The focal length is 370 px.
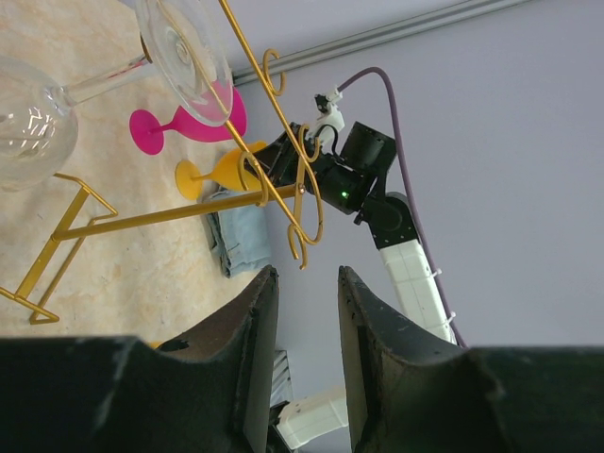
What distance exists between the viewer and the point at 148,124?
0.607 m

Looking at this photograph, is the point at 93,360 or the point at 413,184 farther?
the point at 413,184

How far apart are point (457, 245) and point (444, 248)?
0.026m

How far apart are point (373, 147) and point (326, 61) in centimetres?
50.2

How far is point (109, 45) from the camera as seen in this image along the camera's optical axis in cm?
55.5

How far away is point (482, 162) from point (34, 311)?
0.812m

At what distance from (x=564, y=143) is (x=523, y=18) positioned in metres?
0.269

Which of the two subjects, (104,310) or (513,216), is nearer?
(104,310)

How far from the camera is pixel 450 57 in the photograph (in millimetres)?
790

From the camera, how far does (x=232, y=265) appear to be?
750mm

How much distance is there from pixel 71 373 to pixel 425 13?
36.45 inches

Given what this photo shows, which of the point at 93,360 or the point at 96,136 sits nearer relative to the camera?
the point at 93,360

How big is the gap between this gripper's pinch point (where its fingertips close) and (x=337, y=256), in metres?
0.751

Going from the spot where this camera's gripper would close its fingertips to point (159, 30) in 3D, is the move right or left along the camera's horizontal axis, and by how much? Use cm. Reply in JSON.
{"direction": "left", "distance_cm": 6.0}

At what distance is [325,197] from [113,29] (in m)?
0.422

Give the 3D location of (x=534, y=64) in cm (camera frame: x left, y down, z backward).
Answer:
(-46.3, -33.0, -74.0)

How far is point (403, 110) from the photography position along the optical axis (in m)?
0.830

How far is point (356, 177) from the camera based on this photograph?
48.6 centimetres

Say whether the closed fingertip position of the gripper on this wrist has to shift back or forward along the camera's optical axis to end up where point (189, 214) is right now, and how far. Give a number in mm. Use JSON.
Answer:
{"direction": "forward", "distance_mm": 195}

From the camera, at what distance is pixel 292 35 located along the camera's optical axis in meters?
0.808

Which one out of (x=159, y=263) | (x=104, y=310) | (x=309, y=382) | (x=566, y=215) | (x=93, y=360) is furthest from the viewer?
(x=309, y=382)

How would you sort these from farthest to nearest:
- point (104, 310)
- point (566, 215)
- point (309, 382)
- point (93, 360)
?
1. point (309, 382)
2. point (566, 215)
3. point (104, 310)
4. point (93, 360)

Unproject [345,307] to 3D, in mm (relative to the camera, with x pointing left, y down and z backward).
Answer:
(-11, 23, -107)

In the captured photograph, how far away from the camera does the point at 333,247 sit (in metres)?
0.896

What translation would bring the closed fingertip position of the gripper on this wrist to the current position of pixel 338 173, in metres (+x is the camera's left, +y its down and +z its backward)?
(-0.041, -0.091, -0.344)

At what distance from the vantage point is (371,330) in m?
0.083

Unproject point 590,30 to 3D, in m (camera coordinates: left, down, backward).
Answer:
(-0.548, -0.380, -0.706)
